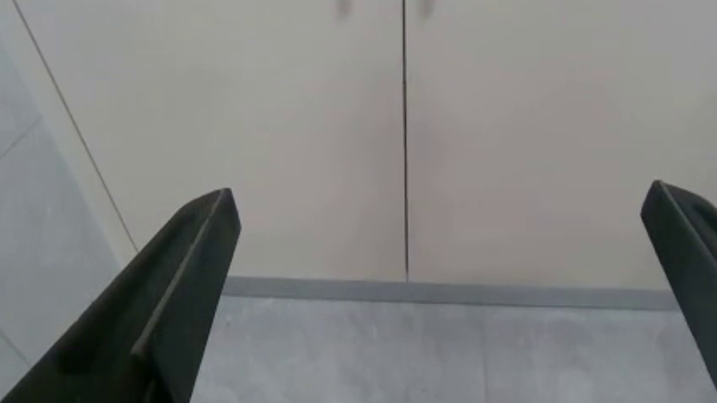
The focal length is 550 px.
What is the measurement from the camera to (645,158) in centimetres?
63.5

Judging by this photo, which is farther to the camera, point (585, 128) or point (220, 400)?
point (220, 400)

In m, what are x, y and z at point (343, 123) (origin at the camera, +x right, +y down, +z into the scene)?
(-0.017, -0.092, 0.655)

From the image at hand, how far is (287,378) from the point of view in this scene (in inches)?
33.99

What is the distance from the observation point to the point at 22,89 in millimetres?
670

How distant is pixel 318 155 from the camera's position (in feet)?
2.265

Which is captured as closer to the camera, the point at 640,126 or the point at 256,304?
the point at 640,126

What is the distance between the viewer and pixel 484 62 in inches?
22.87

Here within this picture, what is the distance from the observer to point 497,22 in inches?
21.67

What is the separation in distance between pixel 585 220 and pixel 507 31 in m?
0.294

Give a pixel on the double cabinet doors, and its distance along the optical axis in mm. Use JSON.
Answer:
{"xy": [405, 88], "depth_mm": 616}

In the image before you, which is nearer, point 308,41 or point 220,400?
point 308,41

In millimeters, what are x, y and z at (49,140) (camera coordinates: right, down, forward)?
(-383, -76, 716)

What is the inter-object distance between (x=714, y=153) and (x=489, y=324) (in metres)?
0.438

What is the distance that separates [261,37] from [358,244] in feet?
1.054

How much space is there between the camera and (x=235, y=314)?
96.7cm

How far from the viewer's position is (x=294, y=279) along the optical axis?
0.939 m

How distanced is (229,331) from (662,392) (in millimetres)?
701
